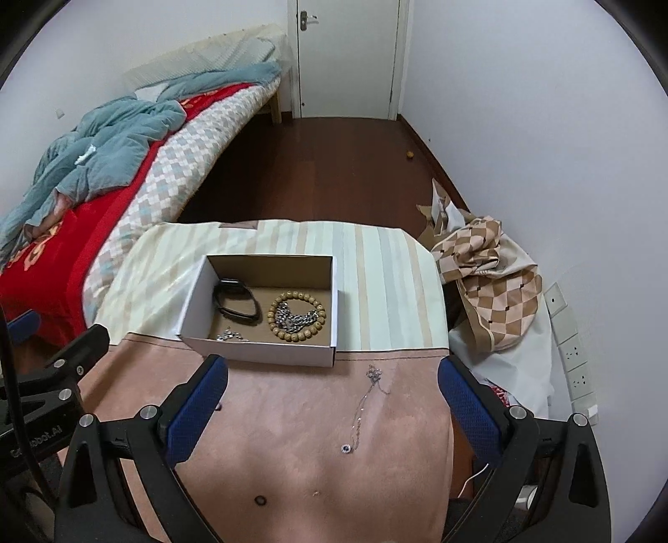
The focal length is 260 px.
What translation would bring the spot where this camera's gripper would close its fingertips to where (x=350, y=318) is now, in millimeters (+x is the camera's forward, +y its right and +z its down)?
(218, 24, 10)

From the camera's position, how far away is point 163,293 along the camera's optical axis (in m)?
0.355

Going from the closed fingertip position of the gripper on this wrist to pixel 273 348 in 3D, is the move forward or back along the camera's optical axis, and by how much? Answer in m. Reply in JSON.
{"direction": "forward", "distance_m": 0.130}

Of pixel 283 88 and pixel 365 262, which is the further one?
pixel 283 88

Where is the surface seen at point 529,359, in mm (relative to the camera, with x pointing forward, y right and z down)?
(546, 556, 216)

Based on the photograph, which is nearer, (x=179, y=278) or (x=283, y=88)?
(x=179, y=278)

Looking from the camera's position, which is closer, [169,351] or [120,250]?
[169,351]

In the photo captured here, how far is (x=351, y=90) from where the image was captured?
1.741 metres

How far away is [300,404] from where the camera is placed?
278 millimetres

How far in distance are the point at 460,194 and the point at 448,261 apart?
745mm

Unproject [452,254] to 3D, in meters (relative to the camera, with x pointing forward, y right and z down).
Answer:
(0.632, 0.319, -0.077)

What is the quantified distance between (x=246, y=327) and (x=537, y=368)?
0.731m

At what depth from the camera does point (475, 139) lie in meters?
0.919

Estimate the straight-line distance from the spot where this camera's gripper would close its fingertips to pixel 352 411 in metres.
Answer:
0.185

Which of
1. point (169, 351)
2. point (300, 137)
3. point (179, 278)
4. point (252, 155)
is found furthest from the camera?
point (300, 137)

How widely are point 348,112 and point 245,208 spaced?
4.889ft

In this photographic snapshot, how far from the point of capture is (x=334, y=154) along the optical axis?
1.504m

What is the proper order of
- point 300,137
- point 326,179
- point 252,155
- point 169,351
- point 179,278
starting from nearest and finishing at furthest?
point 169,351
point 179,278
point 326,179
point 252,155
point 300,137

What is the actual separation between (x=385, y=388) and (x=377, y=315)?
0.102 meters

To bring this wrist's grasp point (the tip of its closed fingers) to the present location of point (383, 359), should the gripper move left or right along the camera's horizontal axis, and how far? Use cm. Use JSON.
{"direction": "right", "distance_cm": 6.3}

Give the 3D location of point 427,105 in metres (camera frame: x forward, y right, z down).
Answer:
(1.331, 0.635, -1.191)

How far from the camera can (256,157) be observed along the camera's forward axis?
1.494 meters

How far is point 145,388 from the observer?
0.268 m

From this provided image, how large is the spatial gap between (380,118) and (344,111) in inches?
13.10

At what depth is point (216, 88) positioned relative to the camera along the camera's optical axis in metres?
1.176

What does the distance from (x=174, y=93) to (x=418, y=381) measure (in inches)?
85.90

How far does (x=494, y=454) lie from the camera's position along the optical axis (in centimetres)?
5.4
